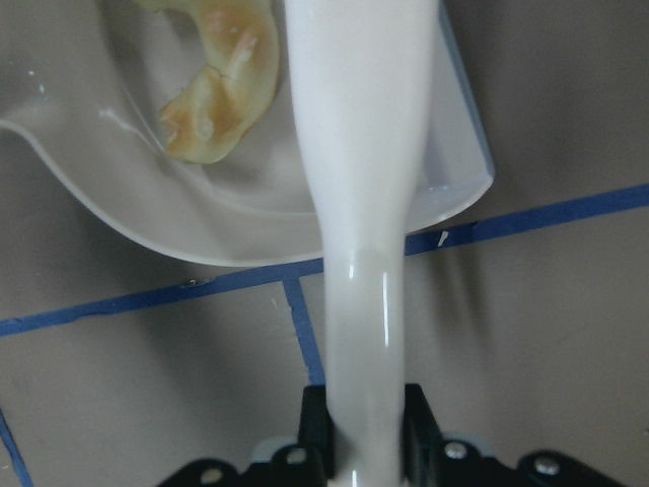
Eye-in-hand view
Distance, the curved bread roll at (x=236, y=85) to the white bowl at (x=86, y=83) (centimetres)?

7.9 cm

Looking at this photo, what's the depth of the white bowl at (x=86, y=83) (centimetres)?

22.7 cm

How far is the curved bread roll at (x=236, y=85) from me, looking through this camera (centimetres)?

20.8 cm

